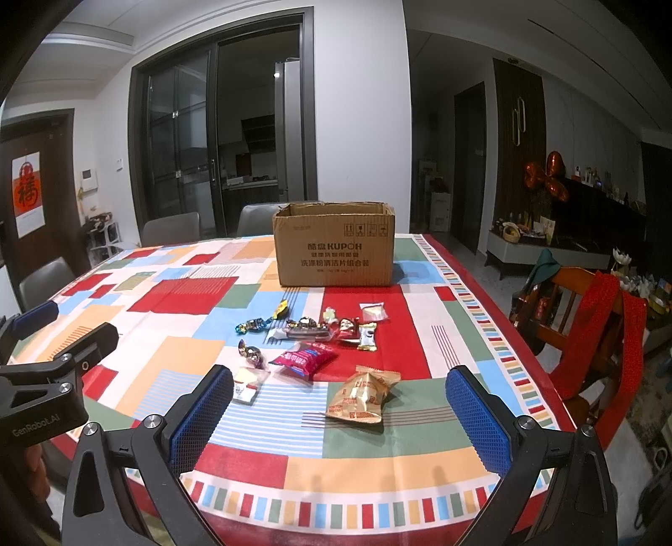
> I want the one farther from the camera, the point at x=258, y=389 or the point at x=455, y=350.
the point at x=455, y=350
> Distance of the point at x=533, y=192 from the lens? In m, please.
2.01 m
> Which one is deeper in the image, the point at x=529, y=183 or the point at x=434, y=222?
the point at x=434, y=222
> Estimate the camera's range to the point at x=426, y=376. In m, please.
0.31 m
